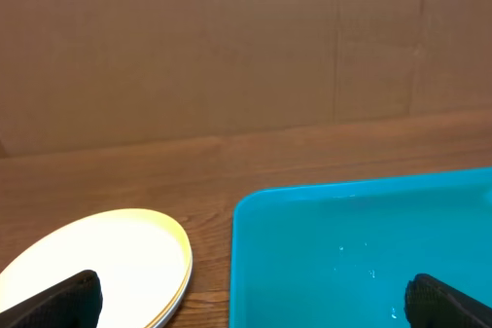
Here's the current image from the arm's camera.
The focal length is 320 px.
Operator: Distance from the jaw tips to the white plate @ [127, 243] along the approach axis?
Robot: approximately 207 millimeters
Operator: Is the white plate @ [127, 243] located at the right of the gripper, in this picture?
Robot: no
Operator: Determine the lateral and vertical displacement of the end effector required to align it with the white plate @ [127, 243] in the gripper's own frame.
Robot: left by 140 millimeters, down by 147 millimeters
